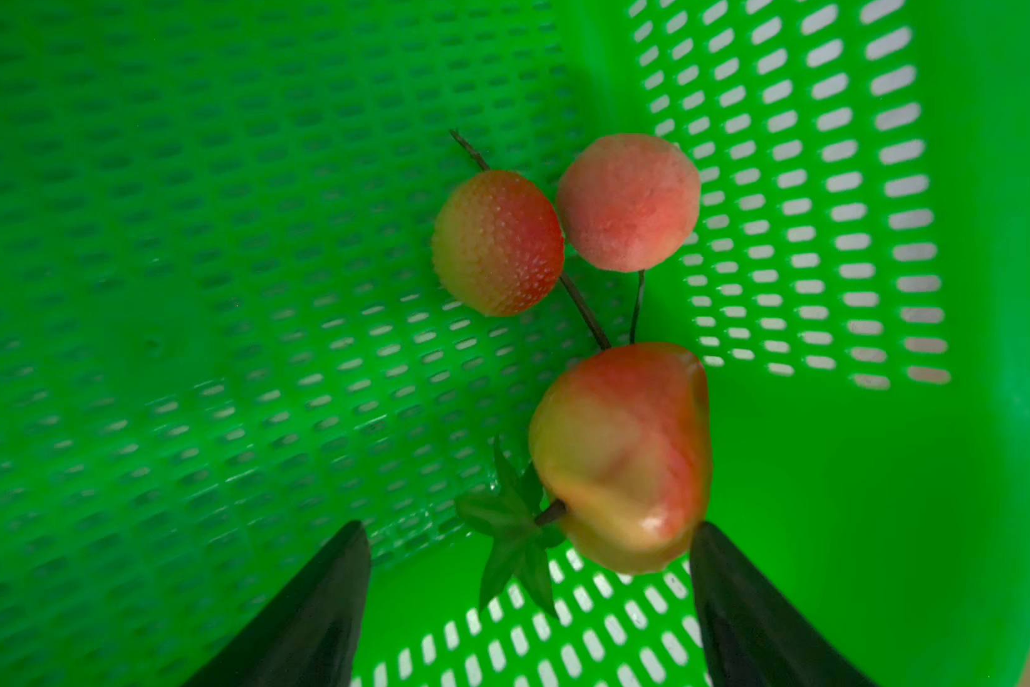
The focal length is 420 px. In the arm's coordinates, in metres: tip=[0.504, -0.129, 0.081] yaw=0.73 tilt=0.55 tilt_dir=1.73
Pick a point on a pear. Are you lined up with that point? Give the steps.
Pear: pixel (621, 457)
Where the gripper would land: (503, 503)
Gap right in the image ≈ 0.025 m
Gap up in the image ≈ 0.016 m
Image right, in the arm's axes = (cos(yaw), sin(yaw)) = (cos(0.73), sin(0.73)) = (0.745, 0.667)
Image up, in the arm's axes = (-sin(yaw), cos(yaw)) = (-0.667, 0.745)
Move = gap right * image right + gap up * image up = 0.025 * (0.745, 0.667) + 0.016 * (-0.667, 0.745) = (0.008, 0.029) m
New position = tip + move = (0.504, -0.129) + (0.008, 0.029) = (0.512, -0.100) m
Length of the move = sqrt(0.008^2 + 0.029^2) = 0.030 m
Lined up (within 0.02 m)? 0.030 >= 0.02, so no
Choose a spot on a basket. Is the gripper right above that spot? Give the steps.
Basket: pixel (985, 262)
Where the gripper would land: (503, 503)
Gap right in the image ≈ 0.089 m
Gap up in the image ≈ 0.059 m
Image right, in the arm's axes = (cos(yaw), sin(yaw)) = (cos(0.73), sin(0.73)) = (0.745, 0.667)
Image up, in the arm's axes = (-sin(yaw), cos(yaw)) = (-0.667, 0.745)
Move = gap right * image right + gap up * image up = 0.089 * (0.745, 0.667) + 0.059 * (-0.667, 0.745) = (0.027, 0.103) m
New position = tip + move = (0.504, -0.129) + (0.027, 0.103) = (0.531, -0.026) m
Length of the move = sqrt(0.027^2 + 0.103^2) = 0.106 m
Lined up (within 0.02 m)? 0.106 >= 0.02, so no
